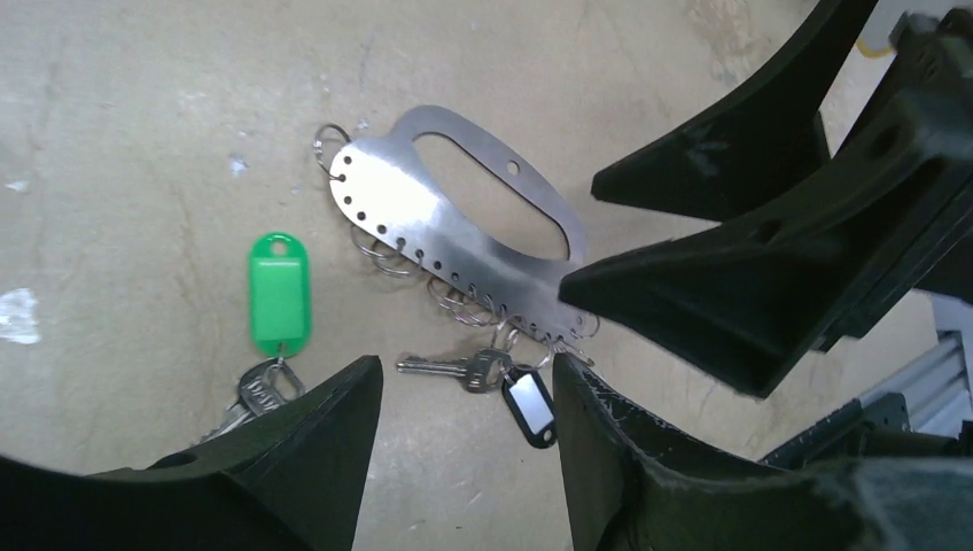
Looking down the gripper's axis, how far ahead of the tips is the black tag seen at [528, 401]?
Approximately 1.6in
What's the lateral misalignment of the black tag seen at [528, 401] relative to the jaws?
Right 1.0in
